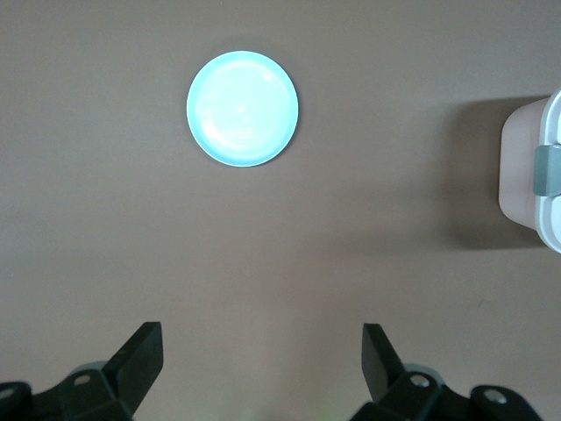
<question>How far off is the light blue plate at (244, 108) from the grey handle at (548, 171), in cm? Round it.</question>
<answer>Roughly 44 cm</answer>
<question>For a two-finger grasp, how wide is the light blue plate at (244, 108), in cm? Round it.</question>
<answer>Roughly 19 cm</answer>
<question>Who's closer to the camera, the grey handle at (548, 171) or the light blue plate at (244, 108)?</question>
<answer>The grey handle</answer>
